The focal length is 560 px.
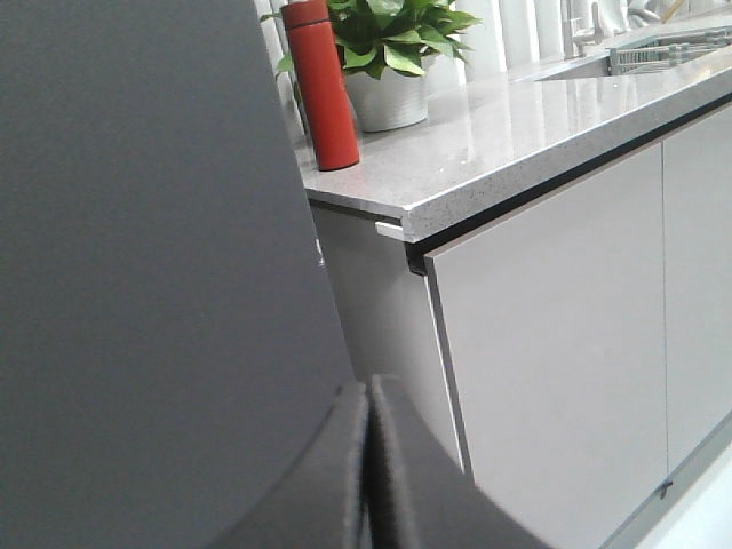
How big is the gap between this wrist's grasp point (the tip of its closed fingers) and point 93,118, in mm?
341

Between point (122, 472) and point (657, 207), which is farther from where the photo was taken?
point (657, 207)

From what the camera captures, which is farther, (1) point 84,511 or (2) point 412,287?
(2) point 412,287

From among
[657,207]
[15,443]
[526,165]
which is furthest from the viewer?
[657,207]

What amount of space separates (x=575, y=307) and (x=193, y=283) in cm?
61.9

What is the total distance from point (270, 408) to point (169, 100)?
274 mm

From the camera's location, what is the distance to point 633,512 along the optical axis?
1.112 meters

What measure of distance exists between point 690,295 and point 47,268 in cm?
107.5

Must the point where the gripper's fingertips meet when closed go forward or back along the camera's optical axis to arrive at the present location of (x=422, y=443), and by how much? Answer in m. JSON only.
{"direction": "back", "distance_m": 0.030}

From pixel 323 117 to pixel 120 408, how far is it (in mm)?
570

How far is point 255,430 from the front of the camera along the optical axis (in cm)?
49.8

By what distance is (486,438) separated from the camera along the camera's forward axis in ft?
2.606

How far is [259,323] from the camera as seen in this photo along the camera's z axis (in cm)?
48.2

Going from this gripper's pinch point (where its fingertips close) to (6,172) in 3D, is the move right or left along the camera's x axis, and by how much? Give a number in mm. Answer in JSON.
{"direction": "left", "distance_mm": 227}

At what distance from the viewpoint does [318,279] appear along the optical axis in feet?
1.696

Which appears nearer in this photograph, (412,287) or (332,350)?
(332,350)

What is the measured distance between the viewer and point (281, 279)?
1.605 feet

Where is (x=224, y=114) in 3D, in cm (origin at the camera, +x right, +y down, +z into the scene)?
(-11.1, -11.3, 42.8)

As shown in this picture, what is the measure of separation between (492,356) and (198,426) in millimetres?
434

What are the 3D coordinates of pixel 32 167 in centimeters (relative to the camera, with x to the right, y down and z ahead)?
(-21.4, -6.0, 35.8)

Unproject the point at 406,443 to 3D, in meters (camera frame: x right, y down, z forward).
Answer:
(0.006, 0.028, 0.087)

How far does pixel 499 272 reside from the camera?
744mm

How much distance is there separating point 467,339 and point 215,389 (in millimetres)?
368

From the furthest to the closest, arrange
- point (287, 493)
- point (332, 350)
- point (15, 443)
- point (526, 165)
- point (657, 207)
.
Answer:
point (657, 207) > point (526, 165) > point (332, 350) > point (15, 443) > point (287, 493)

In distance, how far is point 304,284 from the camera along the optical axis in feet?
1.662

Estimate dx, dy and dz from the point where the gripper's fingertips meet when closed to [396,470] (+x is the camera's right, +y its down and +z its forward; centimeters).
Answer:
(0.3, -0.2, -3.8)

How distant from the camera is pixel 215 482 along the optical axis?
18.80 inches
